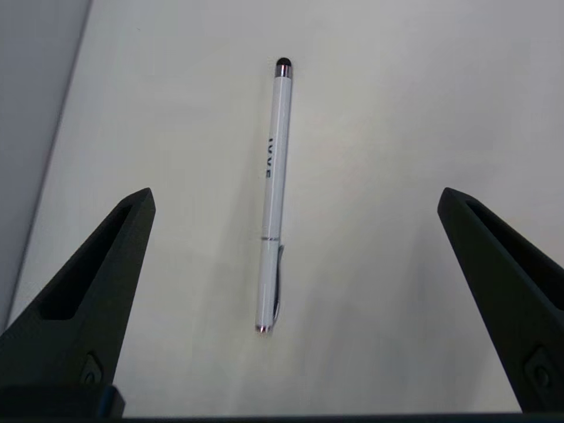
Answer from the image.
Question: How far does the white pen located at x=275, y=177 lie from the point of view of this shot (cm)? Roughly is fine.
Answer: approximately 20 cm

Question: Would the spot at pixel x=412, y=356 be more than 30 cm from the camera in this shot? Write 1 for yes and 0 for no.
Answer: 0

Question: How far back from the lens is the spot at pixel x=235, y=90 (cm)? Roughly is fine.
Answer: approximately 21 cm

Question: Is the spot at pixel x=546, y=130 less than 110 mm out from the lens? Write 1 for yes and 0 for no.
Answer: 0

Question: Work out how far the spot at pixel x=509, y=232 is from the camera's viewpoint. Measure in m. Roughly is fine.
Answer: approximately 0.10 m

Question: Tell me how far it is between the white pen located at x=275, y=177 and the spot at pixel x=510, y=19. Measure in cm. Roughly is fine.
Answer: approximately 13 cm

